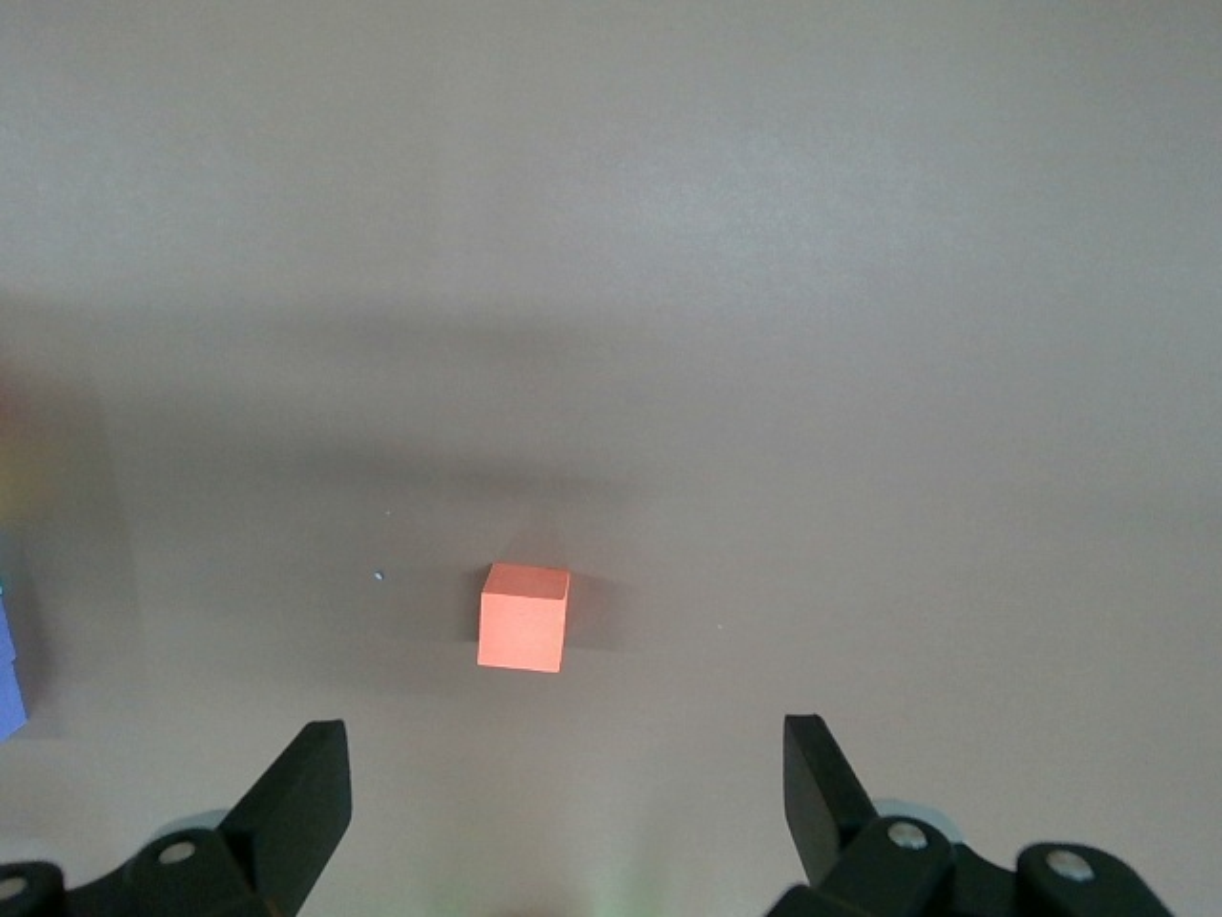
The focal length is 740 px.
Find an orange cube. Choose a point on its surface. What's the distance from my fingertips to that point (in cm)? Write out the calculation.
Where the fingertips would meet: at (566, 730), depth ≈ 16.4 cm
Orange cube: at (524, 602), depth ≈ 54.3 cm
Forward = object depth − fingertip depth = 54.3 − 16.4 = 37.9 cm
Right of the fingertips ≈ -5.6 cm
Down from the fingertips ≈ 4.4 cm
Straight-line distance = √(forward² + right² + down²) = √(37.9² + (-5.6)² + 4.4²) = 38.6 cm
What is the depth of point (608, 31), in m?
0.497
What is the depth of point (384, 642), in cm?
61.7
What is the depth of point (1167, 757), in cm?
63.9
